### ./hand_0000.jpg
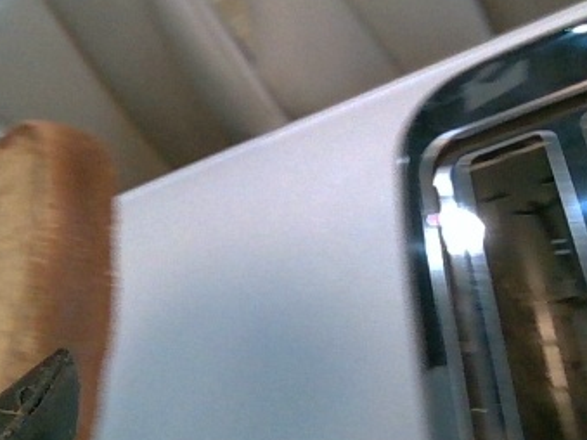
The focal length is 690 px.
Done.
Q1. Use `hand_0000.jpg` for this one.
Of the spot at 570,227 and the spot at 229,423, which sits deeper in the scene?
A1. That's the spot at 229,423.

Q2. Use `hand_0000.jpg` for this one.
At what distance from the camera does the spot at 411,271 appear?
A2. Its depth is about 28.5 centimeters.

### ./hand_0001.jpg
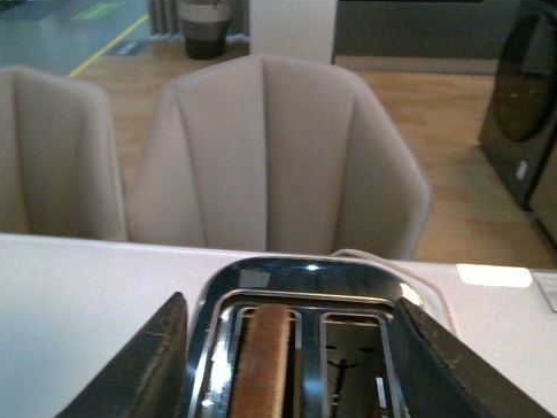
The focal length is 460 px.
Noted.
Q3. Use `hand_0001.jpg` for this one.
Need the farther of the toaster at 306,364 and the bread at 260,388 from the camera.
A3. Probably the toaster.

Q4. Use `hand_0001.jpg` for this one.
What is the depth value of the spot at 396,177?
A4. 77.3 centimeters or so.

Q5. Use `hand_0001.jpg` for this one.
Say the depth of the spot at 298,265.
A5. Roughly 33.0 centimeters.

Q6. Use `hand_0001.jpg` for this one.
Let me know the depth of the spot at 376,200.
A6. About 80.1 centimeters from the camera.

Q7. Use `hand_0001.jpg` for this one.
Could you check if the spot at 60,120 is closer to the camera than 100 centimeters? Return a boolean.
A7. true

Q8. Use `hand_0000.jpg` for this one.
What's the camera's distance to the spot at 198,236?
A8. 67.6 centimeters.

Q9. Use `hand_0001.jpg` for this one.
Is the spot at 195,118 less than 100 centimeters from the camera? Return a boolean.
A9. true

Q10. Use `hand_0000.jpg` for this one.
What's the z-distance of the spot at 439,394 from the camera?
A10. Close to 24.8 centimeters.

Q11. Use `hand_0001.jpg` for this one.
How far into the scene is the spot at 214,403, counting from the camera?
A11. Its depth is about 24.6 centimeters.

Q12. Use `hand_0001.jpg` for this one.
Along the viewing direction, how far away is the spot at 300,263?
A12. Depth: 33.3 centimeters.

